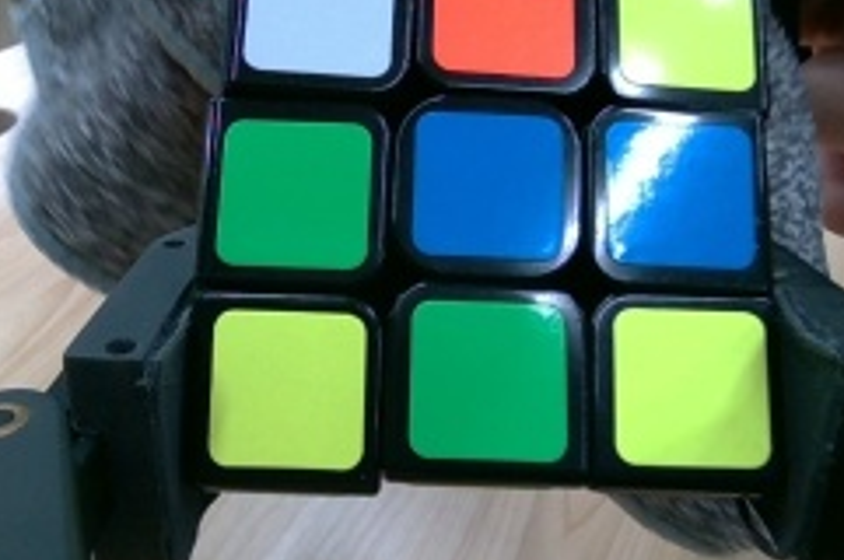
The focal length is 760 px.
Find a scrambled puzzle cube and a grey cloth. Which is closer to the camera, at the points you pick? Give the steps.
Scrambled puzzle cube: at (485, 316), depth ≈ 8.1 cm
Grey cloth: at (124, 15), depth ≈ 15.1 cm
Compare the depths: 8.1 < 15.1
Closer to the camera: scrambled puzzle cube
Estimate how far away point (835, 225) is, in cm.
17.9
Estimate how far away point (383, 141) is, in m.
0.084
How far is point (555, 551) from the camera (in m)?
0.222
